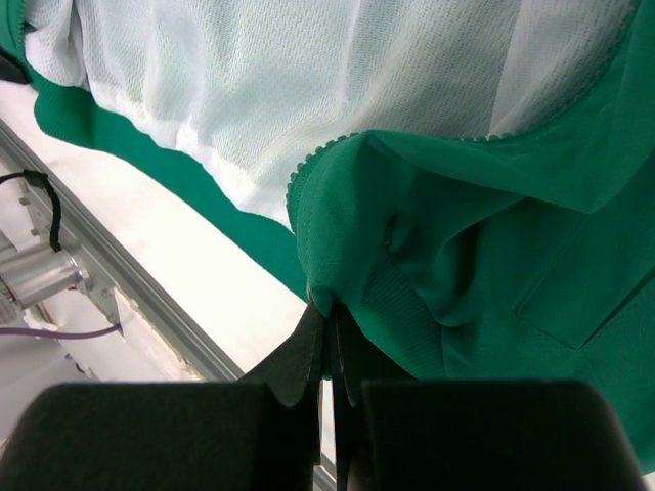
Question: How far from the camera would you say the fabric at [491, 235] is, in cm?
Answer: 13.0

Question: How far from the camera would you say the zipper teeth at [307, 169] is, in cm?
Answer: 15.9

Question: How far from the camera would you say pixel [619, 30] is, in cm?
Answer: 9.6

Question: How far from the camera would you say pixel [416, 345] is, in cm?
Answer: 14.7

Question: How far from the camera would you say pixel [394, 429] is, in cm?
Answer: 3.3

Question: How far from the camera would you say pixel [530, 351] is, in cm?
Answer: 13.6

